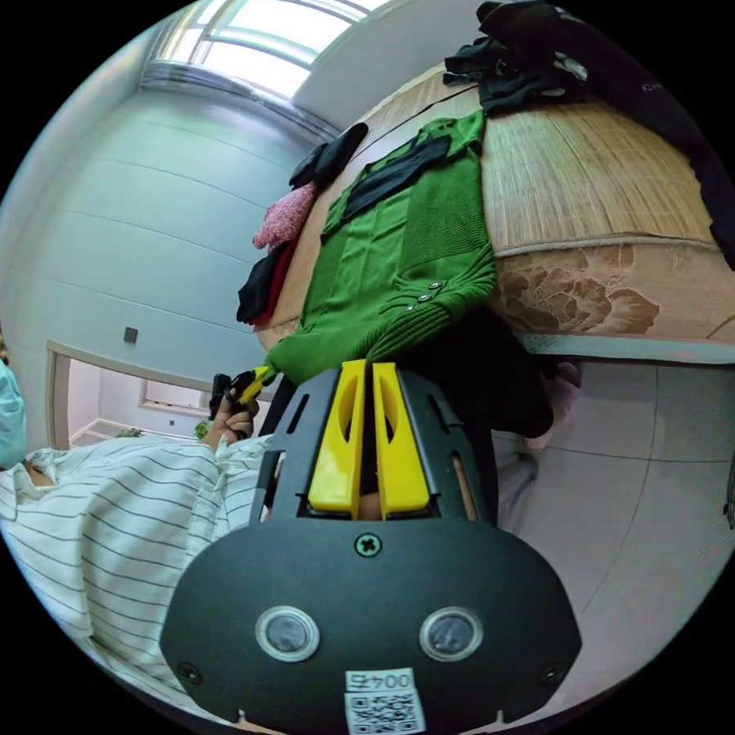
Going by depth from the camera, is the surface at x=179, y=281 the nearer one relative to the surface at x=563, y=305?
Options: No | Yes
No
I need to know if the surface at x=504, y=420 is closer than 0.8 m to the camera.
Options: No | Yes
Yes
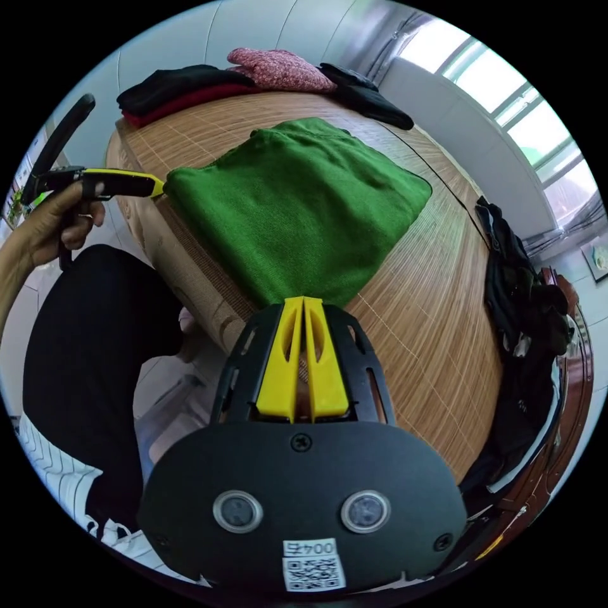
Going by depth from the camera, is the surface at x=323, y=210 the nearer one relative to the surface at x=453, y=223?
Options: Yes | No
Yes
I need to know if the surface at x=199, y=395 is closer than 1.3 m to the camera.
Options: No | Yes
Yes
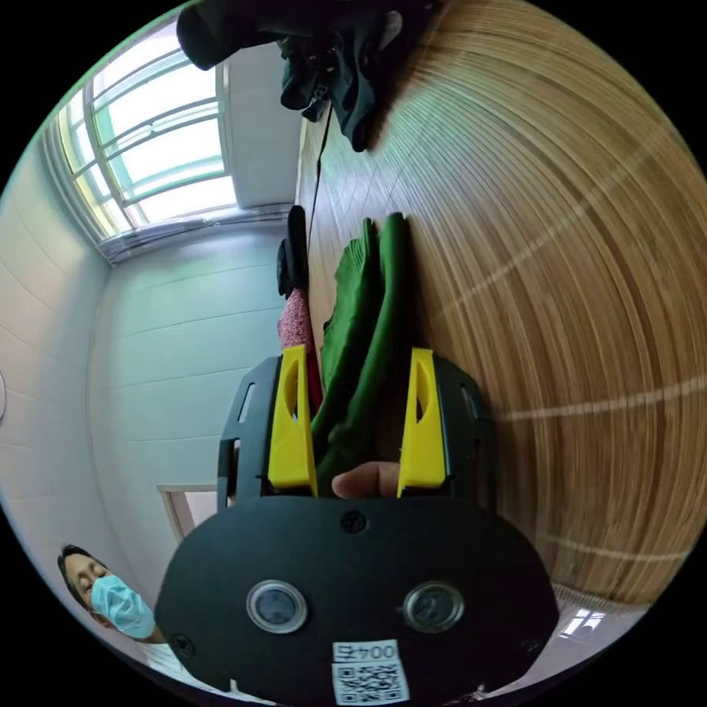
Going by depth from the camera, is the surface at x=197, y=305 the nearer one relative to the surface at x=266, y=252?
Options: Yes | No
Yes
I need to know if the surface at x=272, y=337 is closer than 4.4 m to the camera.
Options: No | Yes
Yes
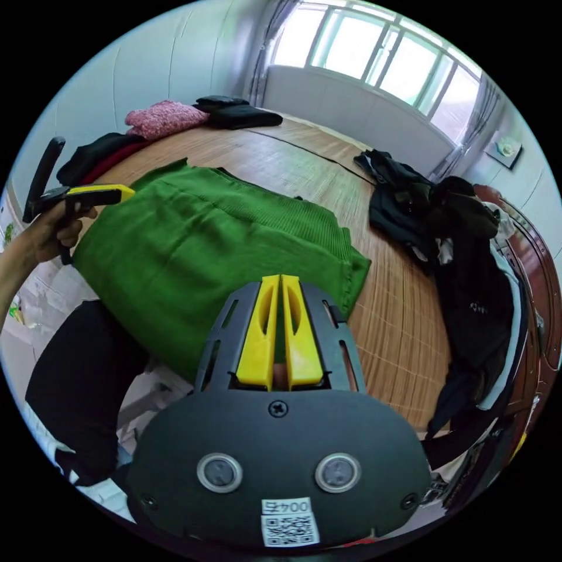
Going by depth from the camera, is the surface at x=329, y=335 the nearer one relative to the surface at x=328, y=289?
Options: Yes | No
Yes
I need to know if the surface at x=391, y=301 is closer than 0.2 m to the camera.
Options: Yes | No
No
